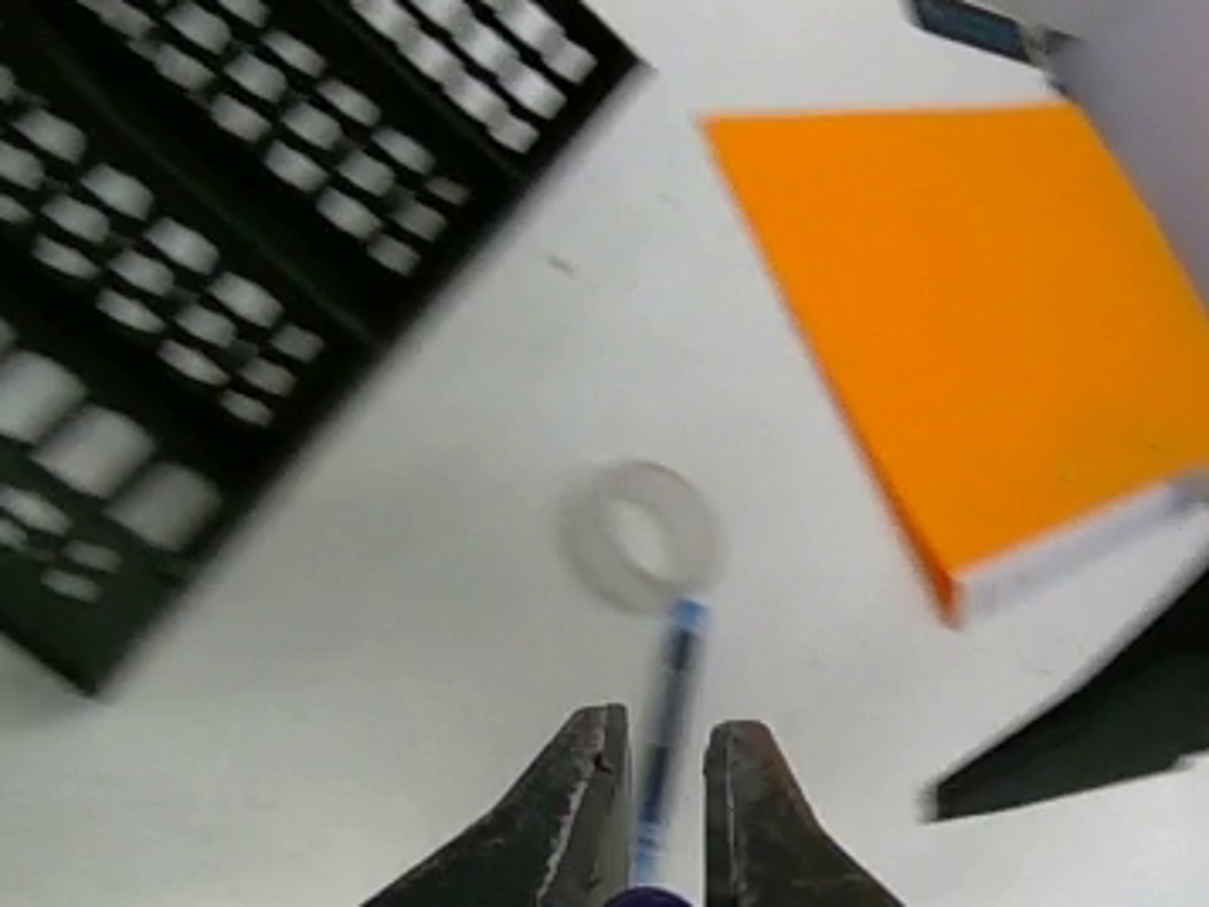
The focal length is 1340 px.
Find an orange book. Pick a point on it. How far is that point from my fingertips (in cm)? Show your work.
Where the fingertips would meet: pixel (673, 747), depth ≈ 14.9 cm
Orange book: pixel (1030, 371), depth ≈ 65.3 cm
Forward = object depth − fingertip depth = 65.3 − 14.9 = 50.4 cm
Right of the fingertips ≈ 15.7 cm
Down from the fingertips ≈ -12.7 cm
Distance = √(forward² + right² + down²) = √(50.4² + 15.7² + (-12.7)²) = 54.3 cm
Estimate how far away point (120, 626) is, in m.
0.318
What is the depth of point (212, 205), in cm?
41.7
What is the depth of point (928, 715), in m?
0.537
